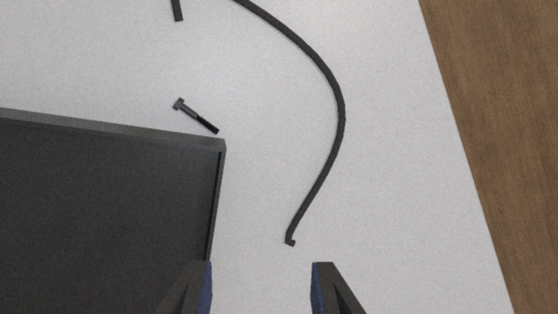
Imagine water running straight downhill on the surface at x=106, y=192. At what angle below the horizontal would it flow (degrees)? 0
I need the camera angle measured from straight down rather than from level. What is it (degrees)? 15
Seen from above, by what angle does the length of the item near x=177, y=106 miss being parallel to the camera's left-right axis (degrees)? 38
